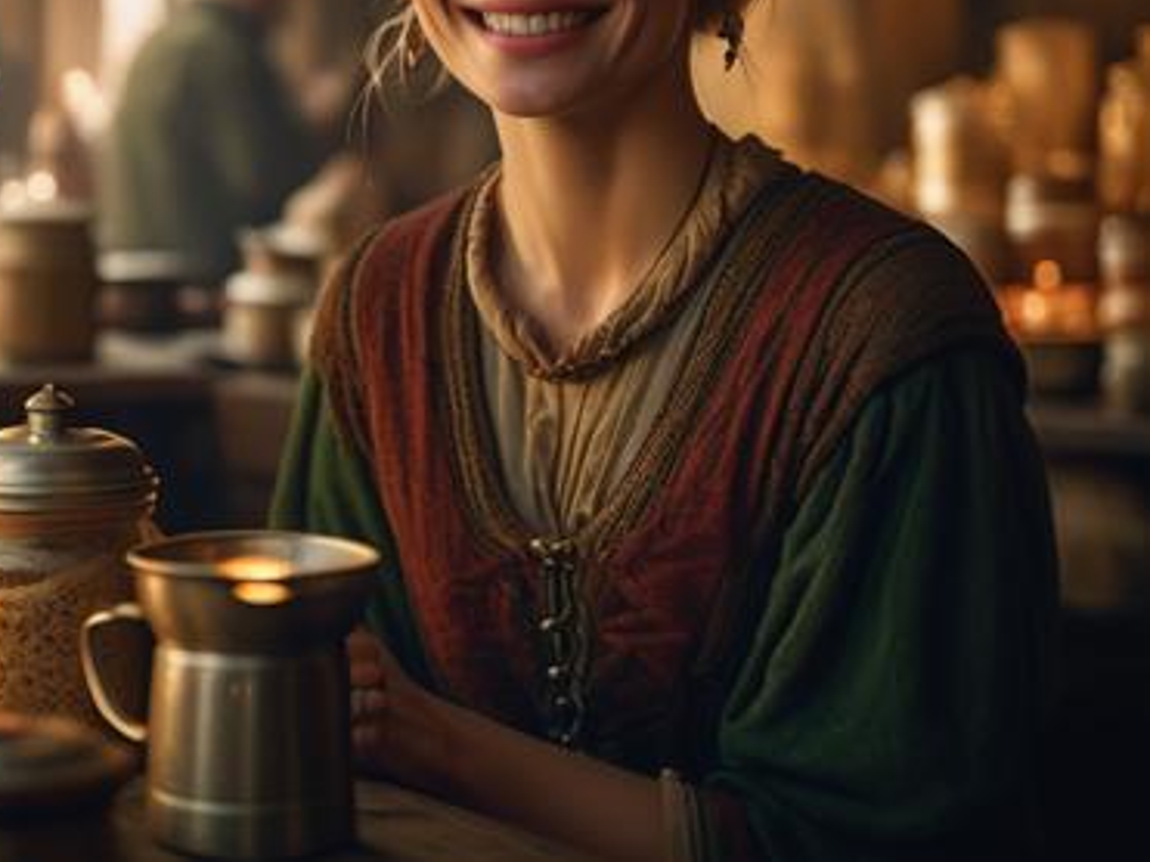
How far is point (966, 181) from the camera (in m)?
4.770
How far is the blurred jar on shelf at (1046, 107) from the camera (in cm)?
614.5
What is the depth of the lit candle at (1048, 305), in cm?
413.3
